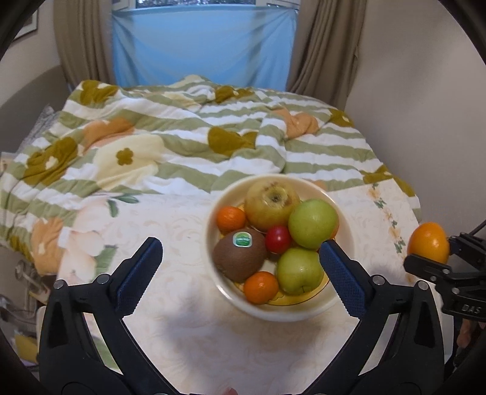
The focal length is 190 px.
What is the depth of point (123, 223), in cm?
23.3
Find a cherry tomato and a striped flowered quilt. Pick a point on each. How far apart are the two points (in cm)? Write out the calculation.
Cherry tomato: pixel (278, 238), depth ≈ 18.7 cm
Striped flowered quilt: pixel (188, 146), depth ≈ 61.0 cm
Difference in the image plane ≈ 29.0 cm
Depth difference = 61.0 - 18.7 = 42.3 cm
Total distance = sqrt(difference in the image plane^2 + depth difference^2) = sqrt(29.0^2 + 42.3^2) = 51.3 cm
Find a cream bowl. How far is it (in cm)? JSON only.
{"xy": [273, 310], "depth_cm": 16.2}
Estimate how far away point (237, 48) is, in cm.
105.7
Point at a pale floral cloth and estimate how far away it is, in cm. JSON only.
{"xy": [170, 231], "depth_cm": 23.7}
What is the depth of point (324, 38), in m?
0.843
